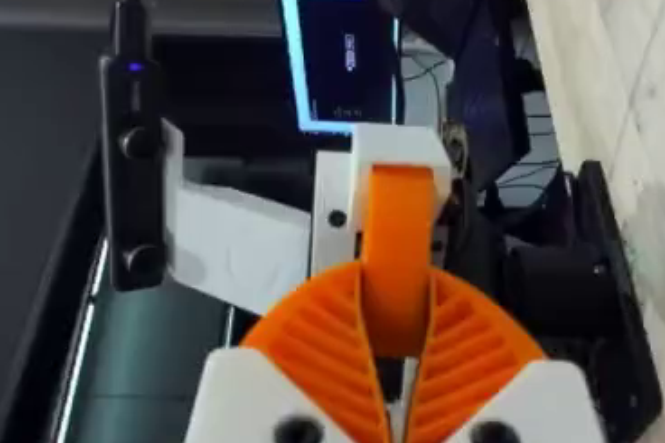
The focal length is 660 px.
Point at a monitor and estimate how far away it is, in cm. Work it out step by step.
Position in the image: (342, 35)
Edges: (290, 57), (394, 57)
Apparent span = 394 - 290 = 104 px
Actual span ≈ 36.3 cm
Distance = focal length * actual span / apparent span = 660 * 36.3 / 104 = 230.4 cm
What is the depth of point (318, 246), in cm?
28.4
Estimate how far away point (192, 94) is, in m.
3.60
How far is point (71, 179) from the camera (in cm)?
288.4
